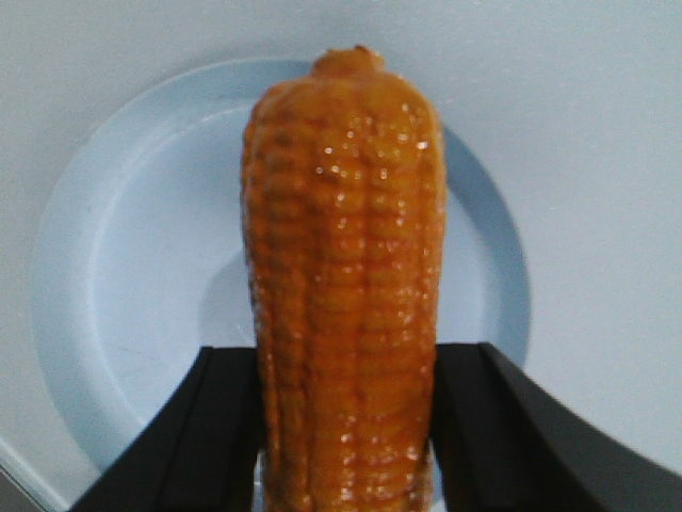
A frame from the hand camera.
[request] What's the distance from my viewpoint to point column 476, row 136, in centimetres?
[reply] 20.8 centimetres
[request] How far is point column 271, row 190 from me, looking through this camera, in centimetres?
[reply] 9.1 centimetres
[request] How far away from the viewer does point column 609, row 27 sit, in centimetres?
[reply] 20.7 centimetres
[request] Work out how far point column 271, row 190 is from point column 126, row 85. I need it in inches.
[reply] 5.5 inches
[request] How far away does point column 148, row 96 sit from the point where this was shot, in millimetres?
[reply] 201 millimetres
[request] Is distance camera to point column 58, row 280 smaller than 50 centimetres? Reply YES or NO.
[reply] YES
